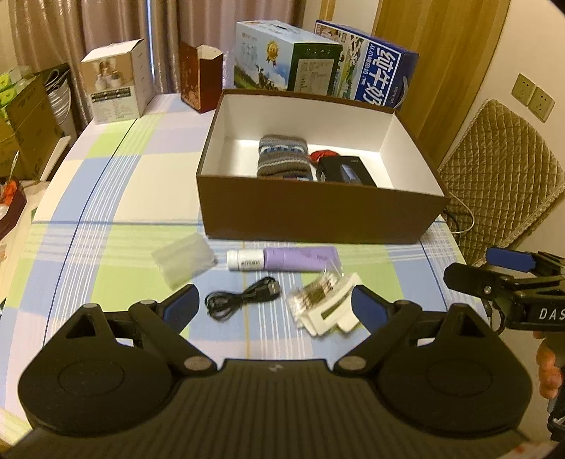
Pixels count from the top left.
Query: Calculate the distance from pixel (165, 337) to pixel (243, 162). Answer in millimeters. A rough figure will do. Spell it out.
Result: four hundred thirty-four millimetres
Query: camera distance: pixel (309, 232) less than pixel (219, 32)?
Result: yes
Query: From pixel (334, 356), how far is pixel (309, 232)? Answer in millimeters. A rough figure will do. Spell it out.
Result: one hundred seventy millimetres
Query: How far away from the viewer does pixel (333, 253) sit? Answer in millimeters. A rough figure will do. Spell it out.
Result: three hundred sixty-nine millimetres
Query: What is the depth value of pixel (370, 257)? Answer in millimeters. A rough figure will do. Spell it out.
Result: three hundred eighty millimetres
Query: What's the straight distance from pixel (370, 257) over to pixel (333, 253)? Answer in millimeters. A rough figure will do. Spell it out.
Result: sixty-three millimetres
Query: Guess how far pixel (165, 337) is from the lens. Answer in millimeters. A rough figure will do. Spell it out.
Result: seventy millimetres
Query: Which object, pixel (334, 356) or pixel (243, 162), has more distance to the camera?
Result: pixel (243, 162)
